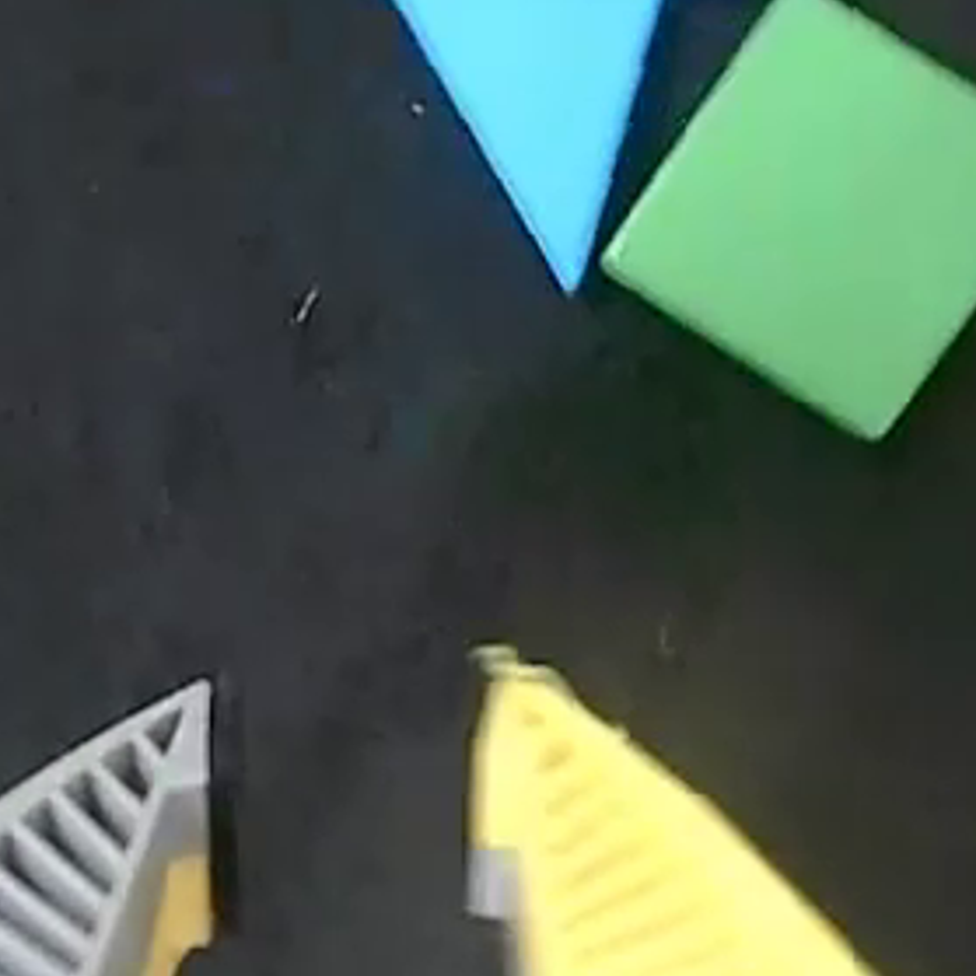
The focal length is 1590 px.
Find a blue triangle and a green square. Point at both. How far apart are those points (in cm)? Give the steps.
Blue triangle: at (533, 33), depth ≈ 17.1 cm
Green square: at (844, 201), depth ≈ 16.3 cm
Offset across the image ≈ 3.6 cm
Depth offset = 17.1 − 16.3 = 0.8 cm
Total distance = √(offset across the image² + depth offset²) = √(3.6² + 0.8²) = 3.7 cm
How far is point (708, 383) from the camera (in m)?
0.174
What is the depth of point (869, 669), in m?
0.173
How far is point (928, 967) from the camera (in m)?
0.174
